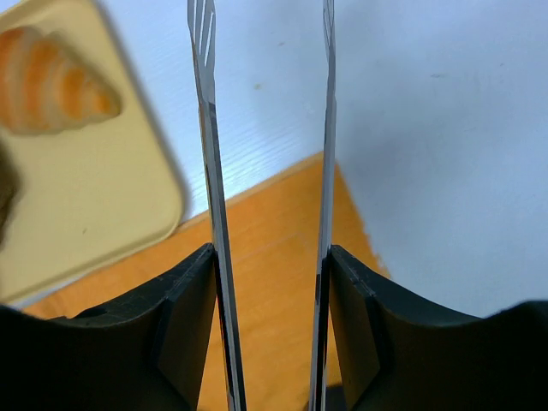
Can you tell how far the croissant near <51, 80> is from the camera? Roughly 9.9in from the viewpoint.
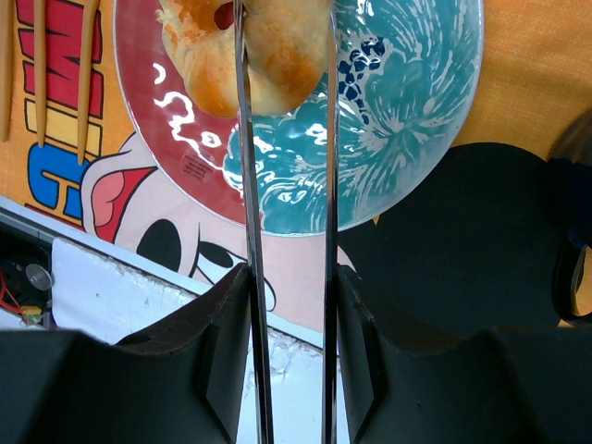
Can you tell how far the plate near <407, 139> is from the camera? Roughly 8.3in from the viewpoint.
